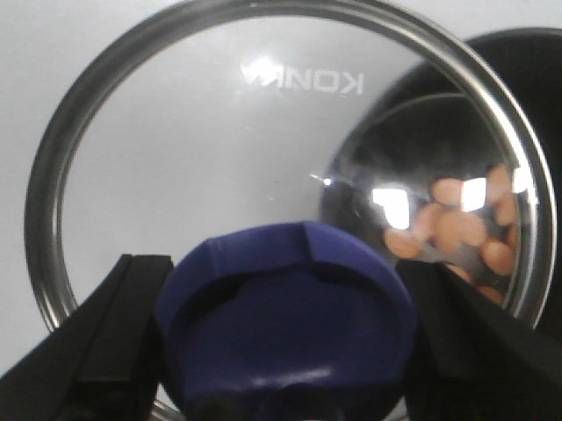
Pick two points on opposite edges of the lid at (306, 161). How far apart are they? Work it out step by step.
Real size ≈ 17.2 cm
Opposite edges: (35, 164), (544, 160)
Size in the image = √((544 − 35)² + (164 − 160)²) = 509 px
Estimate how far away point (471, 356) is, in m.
0.080
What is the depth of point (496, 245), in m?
0.267
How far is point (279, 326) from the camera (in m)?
0.087
